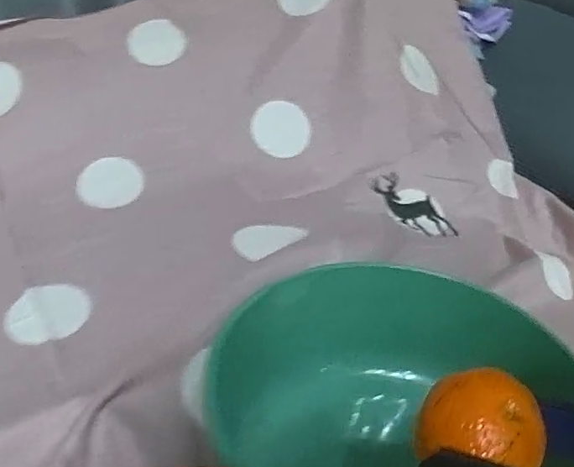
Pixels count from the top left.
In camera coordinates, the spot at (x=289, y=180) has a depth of 577 millimetres.
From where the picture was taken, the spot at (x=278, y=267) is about 419 millimetres away.
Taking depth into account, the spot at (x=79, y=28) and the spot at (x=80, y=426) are 498 millimetres apart.
